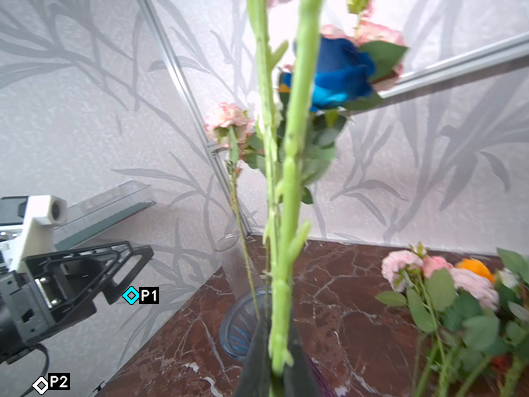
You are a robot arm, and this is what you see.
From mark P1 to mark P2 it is 25 cm.
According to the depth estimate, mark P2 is 58 cm from the camera.
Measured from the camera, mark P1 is 73 cm away.
